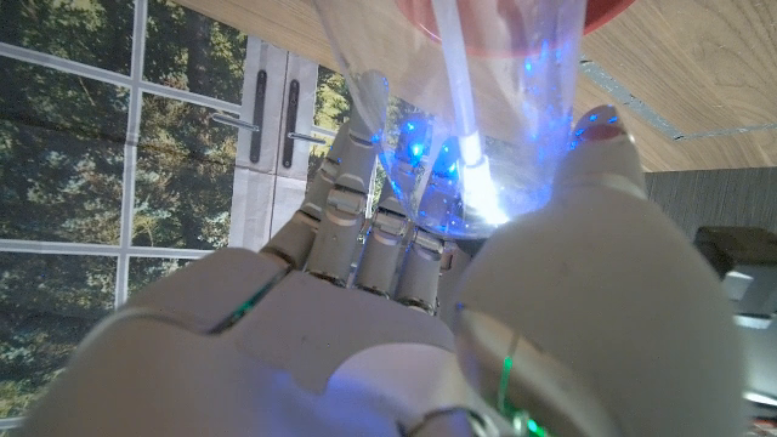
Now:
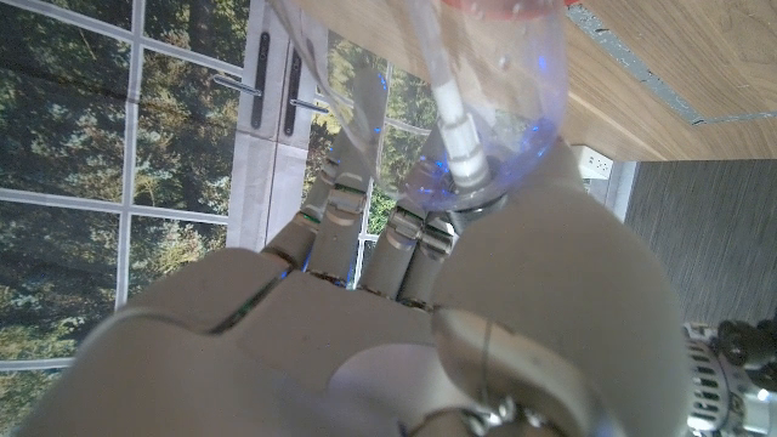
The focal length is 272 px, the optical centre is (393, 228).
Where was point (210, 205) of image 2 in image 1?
[210, 242]
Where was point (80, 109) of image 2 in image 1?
[78, 155]
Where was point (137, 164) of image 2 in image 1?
[136, 205]
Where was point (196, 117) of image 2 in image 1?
[194, 155]
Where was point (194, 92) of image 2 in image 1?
[193, 131]
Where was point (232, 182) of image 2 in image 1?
[231, 217]
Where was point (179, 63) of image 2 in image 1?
[177, 104]
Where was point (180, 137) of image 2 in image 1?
[179, 176]
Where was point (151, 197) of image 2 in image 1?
[149, 237]
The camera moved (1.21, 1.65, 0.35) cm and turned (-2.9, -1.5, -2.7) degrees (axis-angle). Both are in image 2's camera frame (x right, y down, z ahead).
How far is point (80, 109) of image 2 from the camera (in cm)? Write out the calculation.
Same point in image 1: (78, 155)
Lens distortion: small, but non-square pixels can throw off triangulation
Estimated depth ≈ 33.3 cm
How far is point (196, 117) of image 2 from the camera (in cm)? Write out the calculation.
Same point in image 1: (194, 155)
Lens distortion: small, but non-square pixels can throw off triangulation
Estimated depth ≈ 38.0 cm
